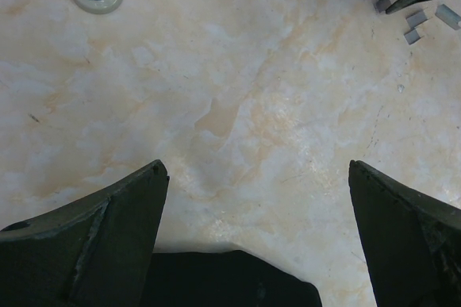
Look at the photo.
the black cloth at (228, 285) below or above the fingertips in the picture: Below.
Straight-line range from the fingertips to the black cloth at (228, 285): 14 centimeters.
